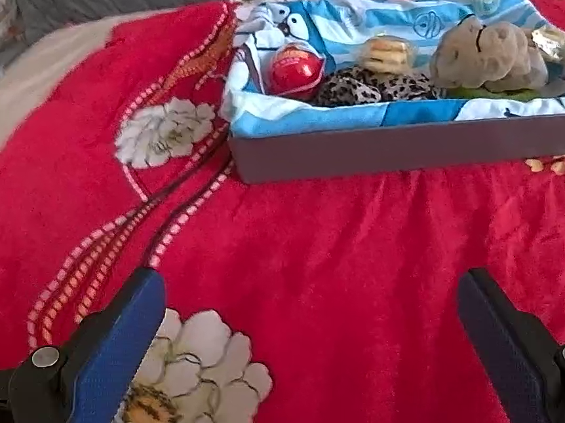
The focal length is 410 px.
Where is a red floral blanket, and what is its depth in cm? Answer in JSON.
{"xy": [312, 410], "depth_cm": 15.1}
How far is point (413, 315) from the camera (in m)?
0.185
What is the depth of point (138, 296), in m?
0.094
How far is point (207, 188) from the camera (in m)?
0.266
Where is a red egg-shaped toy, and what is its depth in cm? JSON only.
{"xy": [297, 70], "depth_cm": 31.2}
